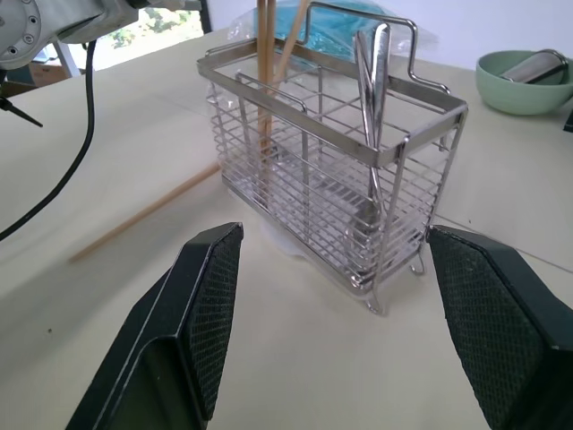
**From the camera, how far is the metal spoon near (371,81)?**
roughly 250 millimeters

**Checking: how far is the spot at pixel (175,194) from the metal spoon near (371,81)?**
roughly 237 millimeters

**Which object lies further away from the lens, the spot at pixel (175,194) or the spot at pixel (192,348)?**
the spot at pixel (175,194)

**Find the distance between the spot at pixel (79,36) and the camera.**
roughly 251 millimeters

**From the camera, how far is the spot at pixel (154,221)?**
roughly 356 millimeters

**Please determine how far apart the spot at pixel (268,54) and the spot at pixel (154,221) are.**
roughly 195 millimeters

